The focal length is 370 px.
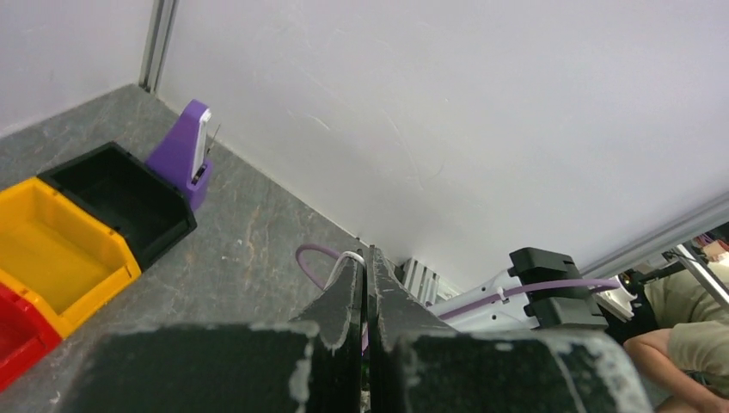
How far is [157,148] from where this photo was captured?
58.6cm

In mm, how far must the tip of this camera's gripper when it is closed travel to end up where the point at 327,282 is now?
625

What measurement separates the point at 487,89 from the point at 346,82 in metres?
0.259

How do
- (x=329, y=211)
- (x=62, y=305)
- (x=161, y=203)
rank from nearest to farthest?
(x=62, y=305) < (x=161, y=203) < (x=329, y=211)

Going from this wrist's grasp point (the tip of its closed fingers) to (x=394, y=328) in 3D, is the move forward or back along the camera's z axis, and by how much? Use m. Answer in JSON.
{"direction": "back", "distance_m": 0.077}

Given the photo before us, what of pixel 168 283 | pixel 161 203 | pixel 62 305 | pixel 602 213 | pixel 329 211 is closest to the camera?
pixel 62 305

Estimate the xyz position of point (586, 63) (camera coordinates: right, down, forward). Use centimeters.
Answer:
(34.5, -22.9, 58.5)

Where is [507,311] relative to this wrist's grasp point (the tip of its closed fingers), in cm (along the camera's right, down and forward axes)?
(15.4, 9.6, 25.8)

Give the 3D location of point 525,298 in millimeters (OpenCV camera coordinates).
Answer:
(169, 100, 401)

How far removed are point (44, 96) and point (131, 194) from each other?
20.5cm

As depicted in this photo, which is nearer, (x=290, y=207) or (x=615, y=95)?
(x=615, y=95)

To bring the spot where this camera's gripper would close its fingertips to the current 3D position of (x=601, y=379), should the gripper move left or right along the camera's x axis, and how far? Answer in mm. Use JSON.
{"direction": "right", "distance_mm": 21}

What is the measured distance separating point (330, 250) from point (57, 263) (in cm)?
45.6

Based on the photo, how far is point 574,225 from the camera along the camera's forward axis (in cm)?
76.0

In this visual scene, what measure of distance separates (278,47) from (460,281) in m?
0.680

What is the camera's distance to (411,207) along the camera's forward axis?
0.842m

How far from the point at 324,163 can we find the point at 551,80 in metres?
0.476

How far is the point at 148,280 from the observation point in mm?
567

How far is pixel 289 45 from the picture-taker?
0.695 m

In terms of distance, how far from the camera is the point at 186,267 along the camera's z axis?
0.613 metres

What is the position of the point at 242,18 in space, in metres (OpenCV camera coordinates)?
(-0.238, -0.352, 0.687)

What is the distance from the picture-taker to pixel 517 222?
0.791m

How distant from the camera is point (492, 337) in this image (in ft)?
0.108

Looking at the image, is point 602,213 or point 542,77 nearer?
point 542,77

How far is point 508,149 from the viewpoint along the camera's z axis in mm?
702

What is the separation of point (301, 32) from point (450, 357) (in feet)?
2.413

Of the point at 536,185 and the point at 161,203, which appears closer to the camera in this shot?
the point at 161,203
